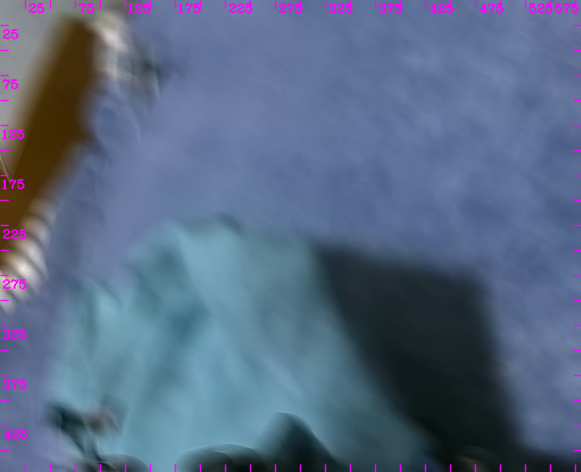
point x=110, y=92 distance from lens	138.4 centimeters.
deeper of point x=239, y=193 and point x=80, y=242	Point x=80, y=242.
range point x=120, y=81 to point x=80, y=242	51.4 centimeters.
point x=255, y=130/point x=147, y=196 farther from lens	Point x=147, y=196.
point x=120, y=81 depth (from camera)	132.1 centimeters.
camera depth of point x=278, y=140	36.2 centimeters.
